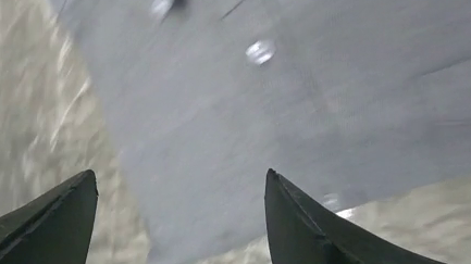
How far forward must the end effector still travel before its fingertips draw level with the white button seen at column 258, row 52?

0.095 meters

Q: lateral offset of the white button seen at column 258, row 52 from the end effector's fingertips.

0.039 meters right

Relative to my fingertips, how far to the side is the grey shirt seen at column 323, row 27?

0.067 meters right

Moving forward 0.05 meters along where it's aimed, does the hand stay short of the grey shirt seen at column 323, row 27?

yes

